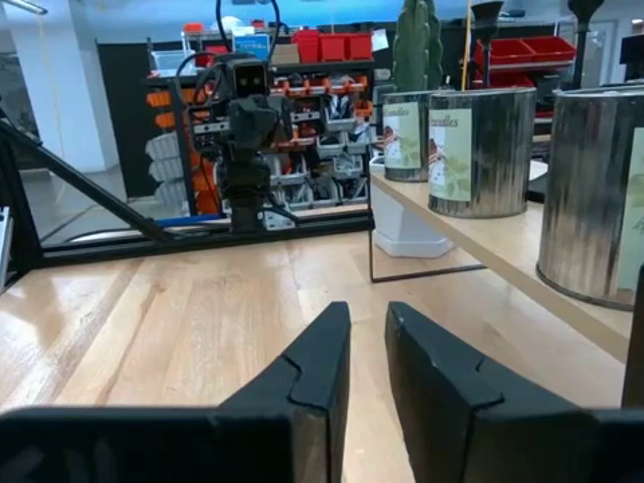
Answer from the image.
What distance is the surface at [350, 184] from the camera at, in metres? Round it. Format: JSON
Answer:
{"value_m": 2.47}
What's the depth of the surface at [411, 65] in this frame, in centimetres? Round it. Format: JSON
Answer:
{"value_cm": 59}
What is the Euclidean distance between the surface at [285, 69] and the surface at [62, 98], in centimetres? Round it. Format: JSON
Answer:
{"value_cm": 324}
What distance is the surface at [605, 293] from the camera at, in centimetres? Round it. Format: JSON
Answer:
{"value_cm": 19}
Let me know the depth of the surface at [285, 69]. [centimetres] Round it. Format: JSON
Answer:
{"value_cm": 228}
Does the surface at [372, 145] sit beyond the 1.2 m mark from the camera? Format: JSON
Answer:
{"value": true}
